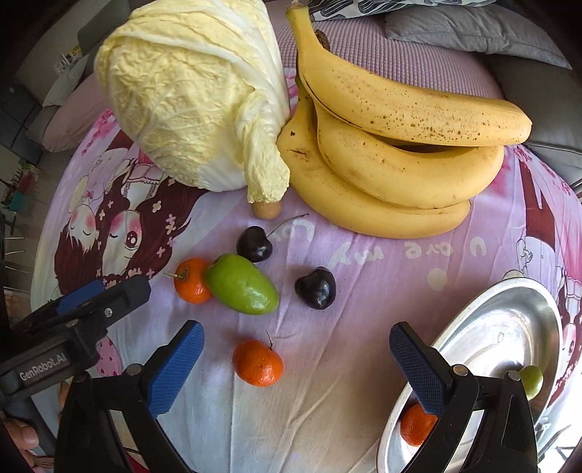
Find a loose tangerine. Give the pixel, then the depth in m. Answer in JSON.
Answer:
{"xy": [258, 363], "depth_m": 0.132}

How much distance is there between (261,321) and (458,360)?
163 millimetres

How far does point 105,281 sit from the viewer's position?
18.0 centimetres

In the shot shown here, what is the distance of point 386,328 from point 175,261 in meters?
0.18

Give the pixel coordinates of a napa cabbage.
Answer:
(192, 95)

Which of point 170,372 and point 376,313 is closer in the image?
point 170,372

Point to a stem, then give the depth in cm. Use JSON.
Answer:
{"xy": [287, 223], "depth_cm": 16.9}

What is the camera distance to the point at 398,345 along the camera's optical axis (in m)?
0.09

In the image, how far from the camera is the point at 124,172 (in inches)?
7.66

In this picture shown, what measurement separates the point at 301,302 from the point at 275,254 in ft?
0.13

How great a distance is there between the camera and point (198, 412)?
0.479ft

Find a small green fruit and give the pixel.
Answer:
[532, 378]

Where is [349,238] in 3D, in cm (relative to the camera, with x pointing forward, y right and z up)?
(16.0, 4.0, 1.3)

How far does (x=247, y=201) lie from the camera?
0.18 metres

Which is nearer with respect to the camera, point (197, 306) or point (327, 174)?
point (327, 174)

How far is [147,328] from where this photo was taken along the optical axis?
166 mm

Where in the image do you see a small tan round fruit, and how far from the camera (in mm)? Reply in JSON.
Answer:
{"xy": [267, 209], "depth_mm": 162}

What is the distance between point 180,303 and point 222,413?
99mm

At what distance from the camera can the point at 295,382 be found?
14.6cm

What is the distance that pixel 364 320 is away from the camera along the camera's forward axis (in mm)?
149

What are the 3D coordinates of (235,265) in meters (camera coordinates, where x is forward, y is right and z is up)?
(0.144, -0.039, -0.006)
